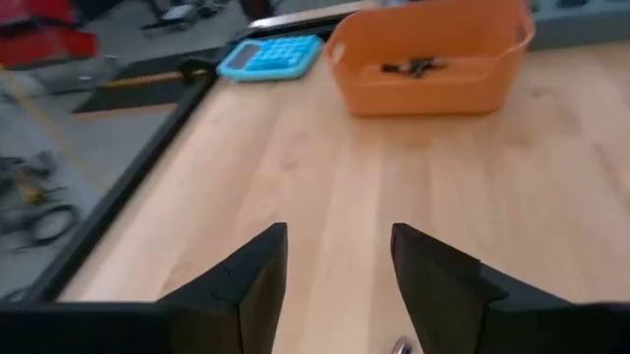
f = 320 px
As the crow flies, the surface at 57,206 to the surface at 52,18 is 1.87 meters.
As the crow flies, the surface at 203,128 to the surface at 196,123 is 0.02 meters.
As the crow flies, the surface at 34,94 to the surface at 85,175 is 2.01 meters.
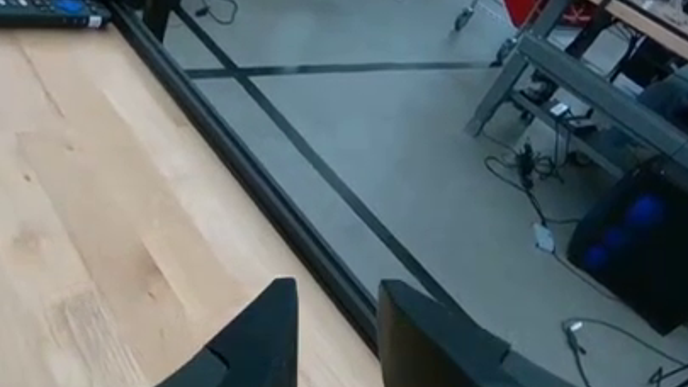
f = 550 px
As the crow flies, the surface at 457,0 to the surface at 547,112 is 2.11 meters.
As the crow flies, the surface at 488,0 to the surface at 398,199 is 3.35 meters.
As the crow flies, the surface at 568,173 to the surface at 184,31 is 2.06 meters.
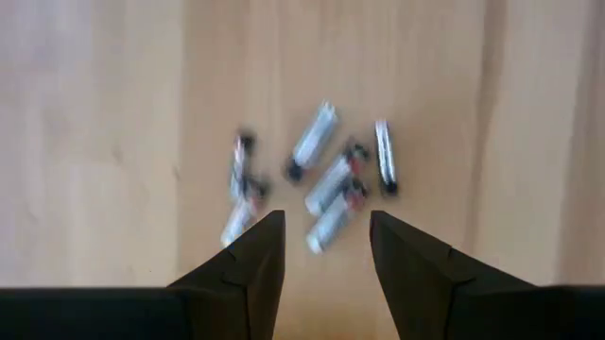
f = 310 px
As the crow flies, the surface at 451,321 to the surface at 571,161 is 0.15 meters.
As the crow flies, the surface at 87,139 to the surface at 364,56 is 0.21 meters.
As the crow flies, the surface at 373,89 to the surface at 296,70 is 0.05 meters.
